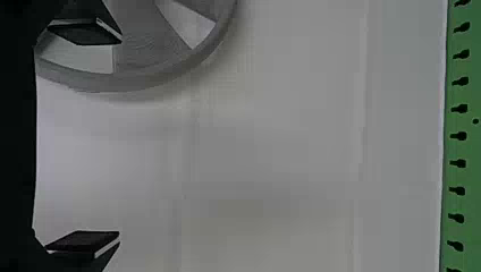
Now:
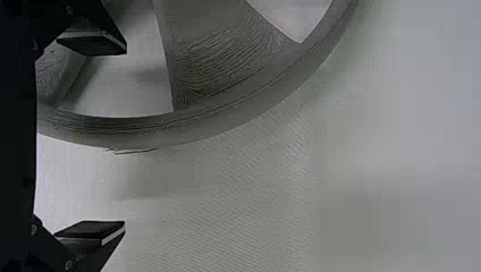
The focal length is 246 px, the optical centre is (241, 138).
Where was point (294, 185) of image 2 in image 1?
[179, 126]
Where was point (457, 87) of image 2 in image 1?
[273, 89]
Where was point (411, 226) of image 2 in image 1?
[237, 155]
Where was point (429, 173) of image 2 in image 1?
[251, 131]
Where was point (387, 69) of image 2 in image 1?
[241, 73]
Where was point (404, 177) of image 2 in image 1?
[238, 131]
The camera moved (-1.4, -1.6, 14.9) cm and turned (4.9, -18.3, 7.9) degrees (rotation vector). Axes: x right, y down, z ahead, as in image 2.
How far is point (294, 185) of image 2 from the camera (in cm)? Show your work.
Same point in image 1: (179, 126)
Lens distortion: small
Without the rotation = (179, 126) rotated by (-4.9, 18.3, -7.9) degrees = (259, 150)
Disparity in x = 259 - 294 = -35 px
Pixels from centre = 259 - 241 = 18 px
Depth = (focal length * move right - pixels from centre * move ahead) / disparity = (246 * (-1.4) - 18 * 14.9) / (-35) = (-344.4 - 268.2) / (-35) = -612.6 / (-35) = 17.5 cm
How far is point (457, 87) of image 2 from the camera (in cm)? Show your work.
Same point in image 1: (273, 89)
Lens distortion: small
Without the rotation = (273, 89) rotated by (-4.9, 18.3, -7.9) degrees = (352, 97)
Disparity in x = 352 - 457 = -105 px
Pixels from centre = 352 - 241 = 111 px
Depth = (focal length * move right - pixels from centre * move ahead) / disparity = (246 * (-1.4) - 111 * 14.9) / (-105) = (-344.4 - 1653.9) / (-105) = -1998.3 / (-105) = 19.0 cm
